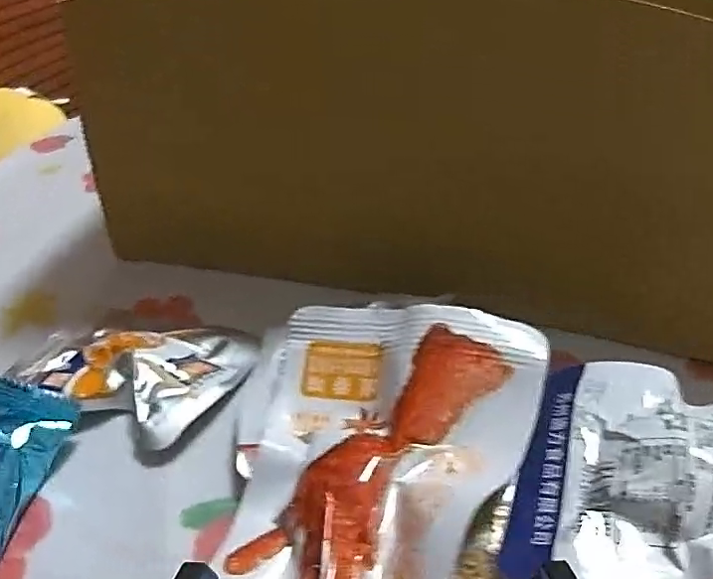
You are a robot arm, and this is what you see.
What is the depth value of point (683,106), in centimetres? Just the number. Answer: 15.4
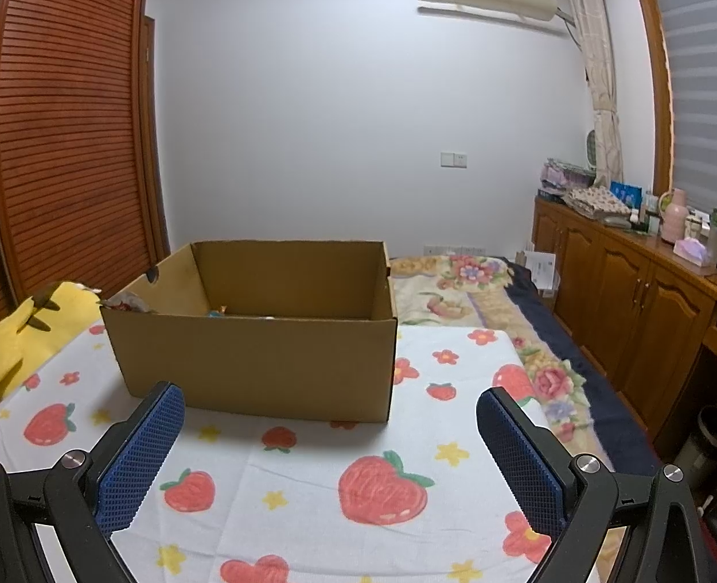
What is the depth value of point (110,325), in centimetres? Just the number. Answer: 30.0
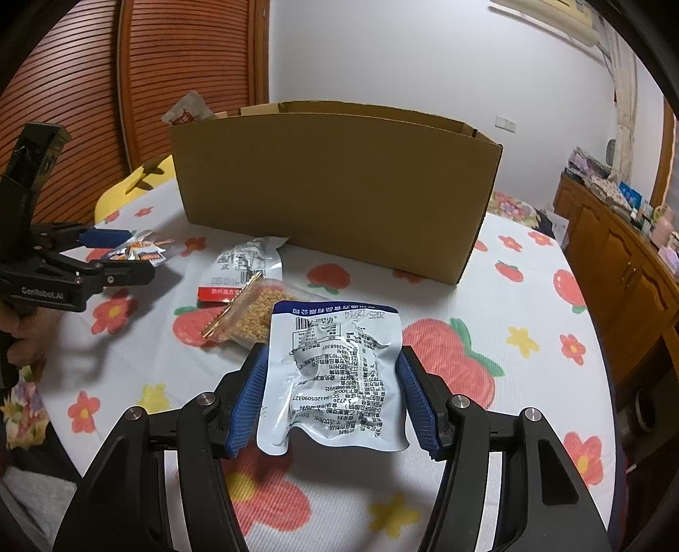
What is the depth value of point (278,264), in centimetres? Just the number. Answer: 19.8
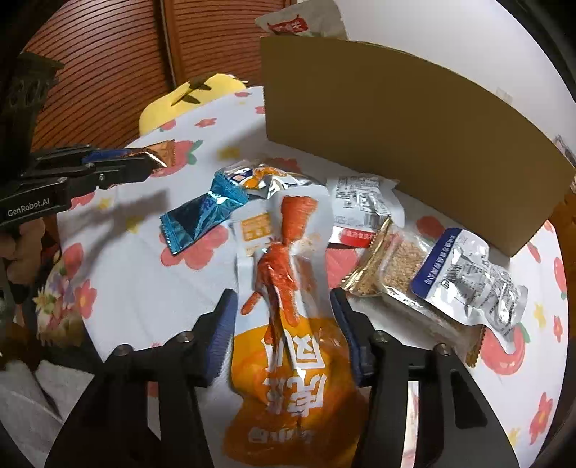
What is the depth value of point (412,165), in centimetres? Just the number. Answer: 15.7
